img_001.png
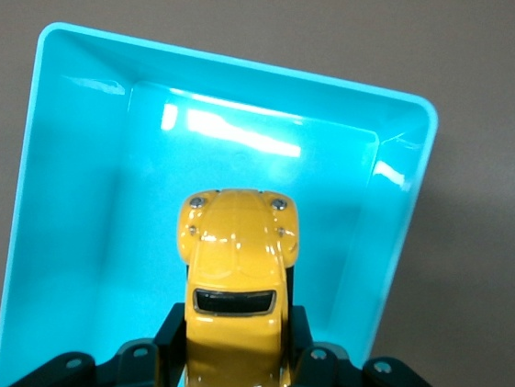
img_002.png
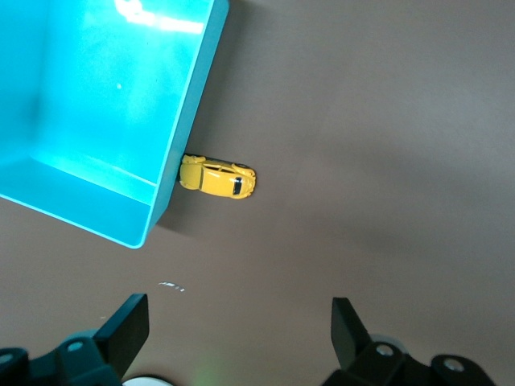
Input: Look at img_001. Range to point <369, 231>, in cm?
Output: The depth is 26.1 cm.
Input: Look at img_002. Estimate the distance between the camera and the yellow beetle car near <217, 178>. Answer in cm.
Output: I'd say 41.5 cm.
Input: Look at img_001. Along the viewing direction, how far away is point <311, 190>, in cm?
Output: 30.2 cm or so.
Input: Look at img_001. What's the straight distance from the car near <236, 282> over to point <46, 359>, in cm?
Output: About 26.1 cm apart.
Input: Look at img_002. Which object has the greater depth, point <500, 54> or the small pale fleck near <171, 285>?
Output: It would be the small pale fleck near <171, 285>.
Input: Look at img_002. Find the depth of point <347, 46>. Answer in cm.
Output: Depth: 37.8 cm.
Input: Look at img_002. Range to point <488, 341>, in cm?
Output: About 50.1 cm from the camera.
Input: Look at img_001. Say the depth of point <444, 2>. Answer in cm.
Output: Depth: 27.7 cm.
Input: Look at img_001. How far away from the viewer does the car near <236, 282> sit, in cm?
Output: About 12.4 cm from the camera.
